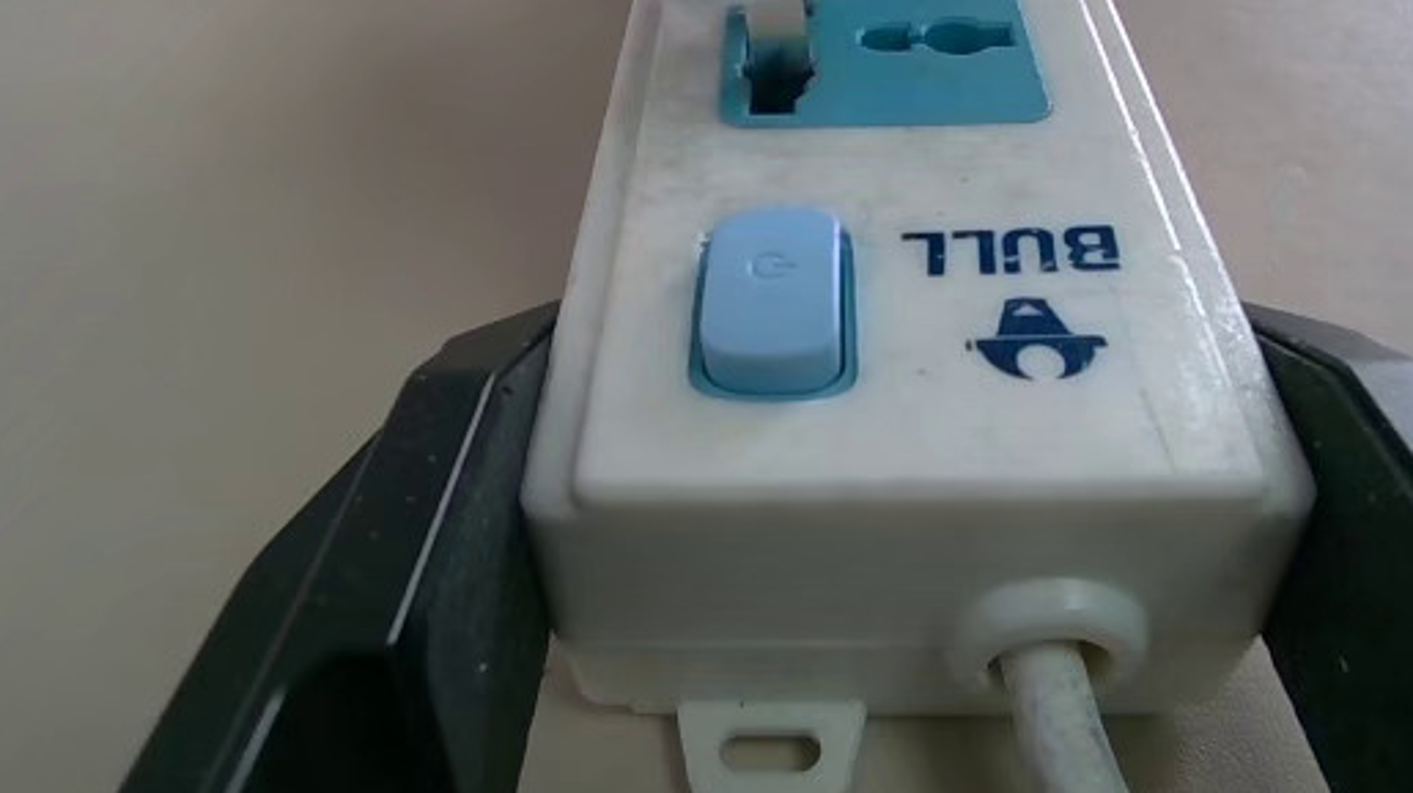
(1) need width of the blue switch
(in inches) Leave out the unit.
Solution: 0.5
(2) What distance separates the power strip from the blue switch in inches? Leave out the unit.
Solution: 0.7
